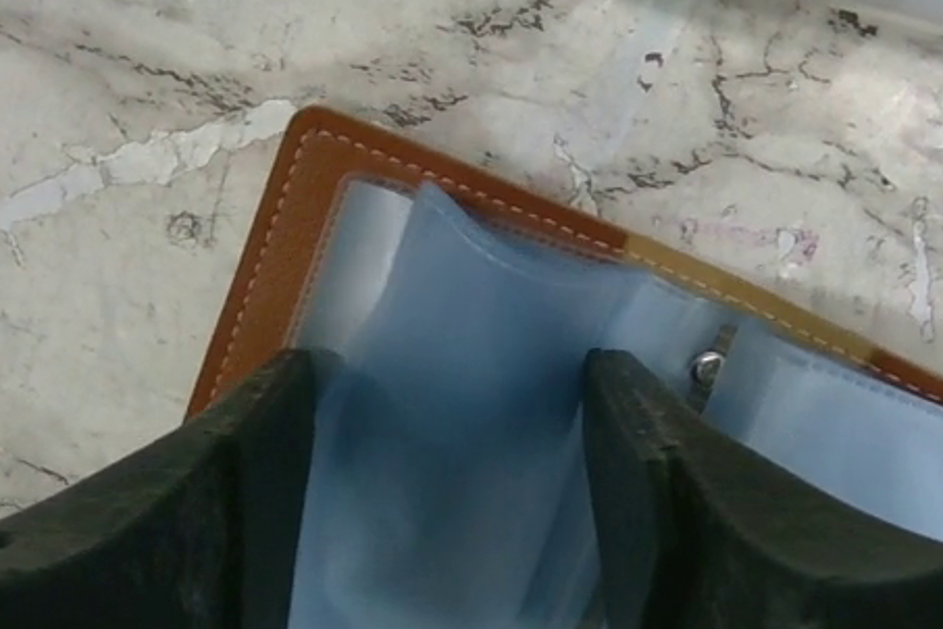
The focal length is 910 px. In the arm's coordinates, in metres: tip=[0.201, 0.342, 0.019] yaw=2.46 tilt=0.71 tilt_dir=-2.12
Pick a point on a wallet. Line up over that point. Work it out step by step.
Wallet: pixel (267, 253)
Where the gripper would land: (452, 369)
Offset right in the picture: about -0.033 m
Offset up in the picture: about 0.018 m
Picture right, in the arm's axes = (cos(yaw), sin(yaw)) = (cos(2.46), sin(2.46)) = (-0.777, 0.630)
Picture up, in the arm's axes = (-sin(yaw), cos(yaw)) = (-0.630, -0.777)
Move = offset right * picture right + offset up * picture up = -0.033 * (-0.777, 0.630) + 0.018 * (-0.630, -0.777) = (0.014, -0.035) m
New position = tip + move = (0.201, 0.342) + (0.014, -0.035) = (0.215, 0.307) m
Distance to move = sqrt(0.014^2 + (-0.035)^2) = 0.038 m
Lined up already (within 0.02 m)? 0.038 >= 0.02, so no
